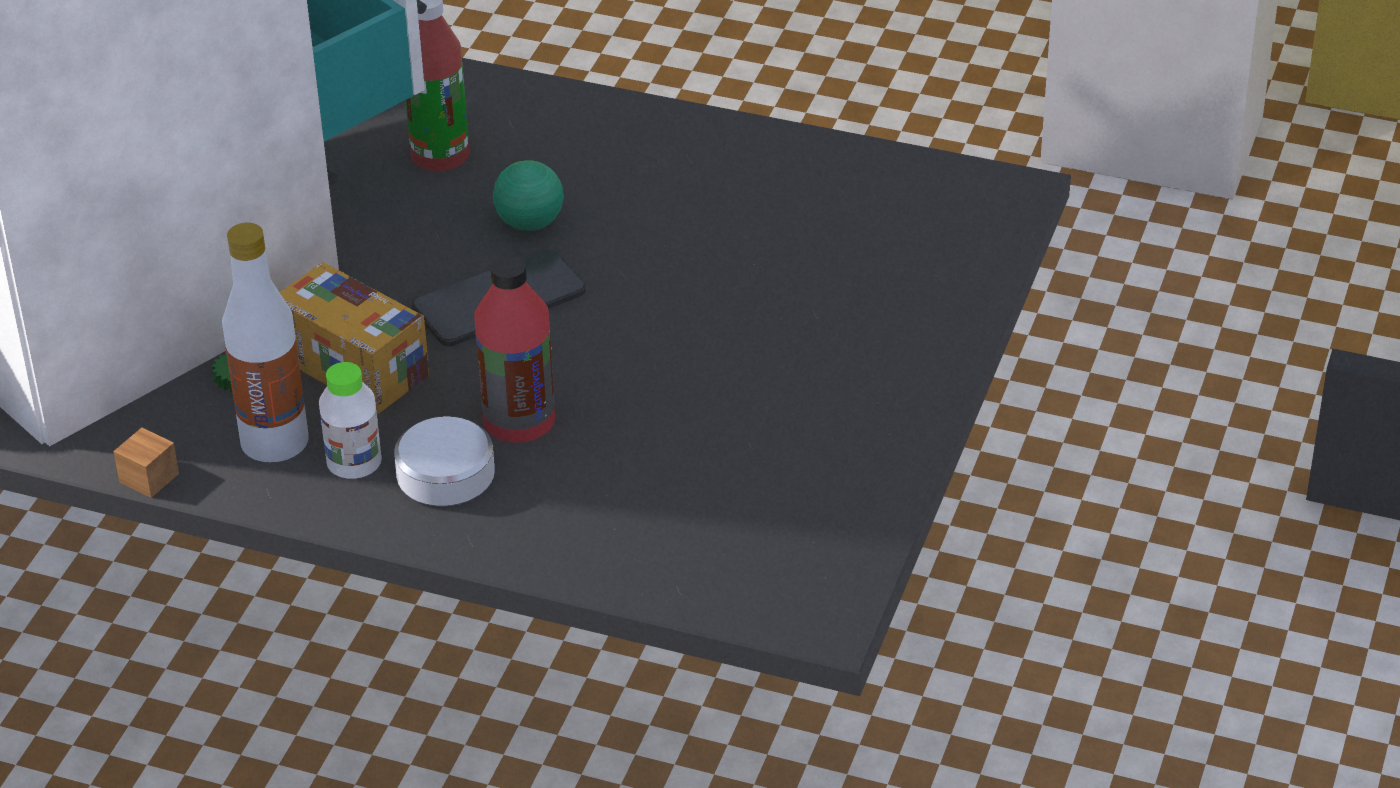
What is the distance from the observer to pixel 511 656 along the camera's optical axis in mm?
3561

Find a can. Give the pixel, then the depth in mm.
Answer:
(444,461), 2644 mm

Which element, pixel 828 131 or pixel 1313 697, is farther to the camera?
pixel 1313 697

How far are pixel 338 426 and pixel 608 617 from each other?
0.29 metres

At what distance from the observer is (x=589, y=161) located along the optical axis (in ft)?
9.90

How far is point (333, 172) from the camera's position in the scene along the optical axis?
9.454 feet

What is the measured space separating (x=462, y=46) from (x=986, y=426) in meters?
1.09

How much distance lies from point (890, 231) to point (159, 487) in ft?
2.42

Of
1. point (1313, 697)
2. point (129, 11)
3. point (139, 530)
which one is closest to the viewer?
point (129, 11)

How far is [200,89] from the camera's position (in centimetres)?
263.2

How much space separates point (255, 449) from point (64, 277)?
0.22 metres

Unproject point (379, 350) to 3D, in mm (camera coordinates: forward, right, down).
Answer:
(2704, -281, -38)

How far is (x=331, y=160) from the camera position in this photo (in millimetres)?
3027

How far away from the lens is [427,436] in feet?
8.76

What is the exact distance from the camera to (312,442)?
106.99 inches

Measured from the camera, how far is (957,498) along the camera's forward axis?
3749mm

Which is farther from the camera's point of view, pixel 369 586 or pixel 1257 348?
pixel 1257 348

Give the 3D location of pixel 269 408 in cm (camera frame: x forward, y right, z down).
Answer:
(265.8, -37.1, 1.2)
